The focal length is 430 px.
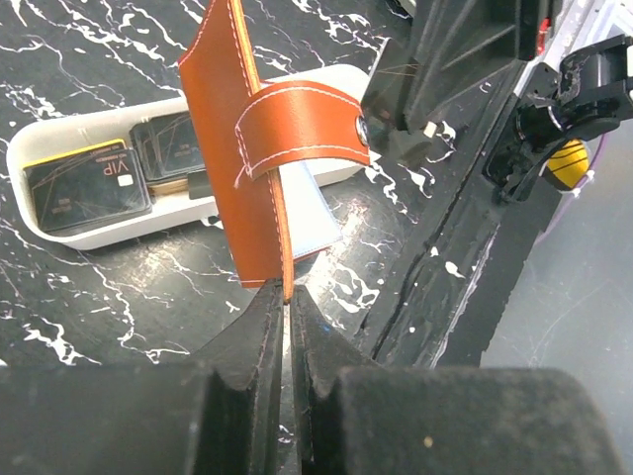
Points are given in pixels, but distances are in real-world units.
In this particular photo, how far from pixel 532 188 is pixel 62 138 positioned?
0.55 metres

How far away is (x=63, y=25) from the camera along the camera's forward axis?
43.0 centimetres

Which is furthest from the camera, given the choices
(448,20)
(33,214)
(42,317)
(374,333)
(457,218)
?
(457,218)

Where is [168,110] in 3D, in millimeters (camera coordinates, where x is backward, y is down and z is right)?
(-385, -116, -136)

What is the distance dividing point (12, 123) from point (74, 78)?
2.97 inches

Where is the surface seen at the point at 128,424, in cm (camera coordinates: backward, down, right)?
(-3.0, 1.4, -1.4)

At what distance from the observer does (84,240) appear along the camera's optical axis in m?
0.35

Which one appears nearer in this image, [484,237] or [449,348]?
[449,348]

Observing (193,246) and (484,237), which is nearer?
(193,246)

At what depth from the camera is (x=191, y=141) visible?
392mm

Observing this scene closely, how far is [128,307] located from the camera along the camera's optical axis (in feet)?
1.34

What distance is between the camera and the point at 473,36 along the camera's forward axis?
0.802ft

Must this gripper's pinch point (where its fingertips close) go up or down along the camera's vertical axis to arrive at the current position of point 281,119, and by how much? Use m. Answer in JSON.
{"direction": "up", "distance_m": 0.051}

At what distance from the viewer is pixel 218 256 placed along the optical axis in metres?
0.44

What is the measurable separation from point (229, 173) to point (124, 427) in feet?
0.37

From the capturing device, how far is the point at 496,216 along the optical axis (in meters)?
0.55

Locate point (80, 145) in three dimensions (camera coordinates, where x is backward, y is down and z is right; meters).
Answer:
(-0.367, -0.081, -0.209)

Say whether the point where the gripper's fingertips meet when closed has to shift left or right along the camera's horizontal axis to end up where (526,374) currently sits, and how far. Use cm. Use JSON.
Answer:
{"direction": "right", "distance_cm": 2.7}

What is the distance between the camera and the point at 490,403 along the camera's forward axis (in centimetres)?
3.2

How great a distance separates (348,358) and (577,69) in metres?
0.53

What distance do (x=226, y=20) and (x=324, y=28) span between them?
44.0cm

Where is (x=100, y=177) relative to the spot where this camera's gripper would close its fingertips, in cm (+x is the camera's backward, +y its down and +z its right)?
(-20.3, -7.0, -17.2)

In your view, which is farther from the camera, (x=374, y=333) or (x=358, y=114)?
(x=374, y=333)

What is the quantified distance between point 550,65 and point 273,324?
0.67 metres

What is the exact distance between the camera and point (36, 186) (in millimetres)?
335

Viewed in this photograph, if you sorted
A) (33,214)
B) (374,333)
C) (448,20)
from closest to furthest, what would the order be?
(448,20), (33,214), (374,333)

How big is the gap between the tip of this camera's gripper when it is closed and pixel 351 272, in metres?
0.34
